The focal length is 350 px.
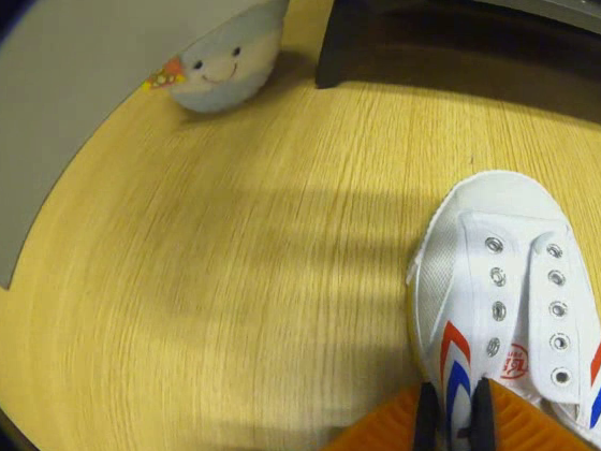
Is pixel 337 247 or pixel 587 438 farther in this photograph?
pixel 337 247

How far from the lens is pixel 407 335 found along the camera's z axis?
0.563 feet

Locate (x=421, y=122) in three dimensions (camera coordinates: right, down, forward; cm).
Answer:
(9.1, -9.5, 25.3)

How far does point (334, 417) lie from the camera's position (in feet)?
0.515

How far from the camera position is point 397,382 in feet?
0.523

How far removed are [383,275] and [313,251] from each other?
1.80 inches

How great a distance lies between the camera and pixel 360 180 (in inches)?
9.14

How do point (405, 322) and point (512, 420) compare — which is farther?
point (405, 322)

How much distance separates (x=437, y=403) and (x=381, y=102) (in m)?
0.259

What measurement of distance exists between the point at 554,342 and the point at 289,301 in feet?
0.473

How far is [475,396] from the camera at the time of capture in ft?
0.361

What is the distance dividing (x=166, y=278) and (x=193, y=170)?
0.324 feet

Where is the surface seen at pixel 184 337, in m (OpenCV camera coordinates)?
(-0.080, 0.074, 0.199)

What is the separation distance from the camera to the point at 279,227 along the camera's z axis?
22.5 centimetres

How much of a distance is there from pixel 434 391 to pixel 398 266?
0.292 feet

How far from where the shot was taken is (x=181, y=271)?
0.224 meters

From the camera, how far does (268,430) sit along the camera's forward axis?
16.0cm

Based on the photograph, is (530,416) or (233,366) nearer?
(530,416)

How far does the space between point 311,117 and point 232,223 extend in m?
0.119

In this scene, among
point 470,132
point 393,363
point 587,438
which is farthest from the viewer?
point 470,132

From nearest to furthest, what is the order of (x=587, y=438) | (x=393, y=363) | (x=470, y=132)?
(x=587, y=438)
(x=393, y=363)
(x=470, y=132)

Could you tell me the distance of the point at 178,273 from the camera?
0.732ft

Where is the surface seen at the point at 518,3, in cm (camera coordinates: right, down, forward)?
(12.1, -17.7, 15.2)
